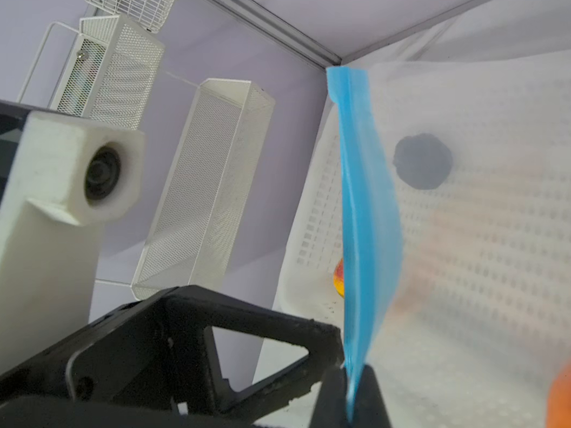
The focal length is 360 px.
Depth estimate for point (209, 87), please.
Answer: 61 cm
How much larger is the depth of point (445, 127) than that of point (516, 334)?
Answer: 11 cm
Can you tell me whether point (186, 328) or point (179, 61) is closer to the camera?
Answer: Point (186, 328)
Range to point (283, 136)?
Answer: 74 cm
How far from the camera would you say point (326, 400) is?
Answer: 8 cm
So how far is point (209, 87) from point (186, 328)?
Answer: 50 cm
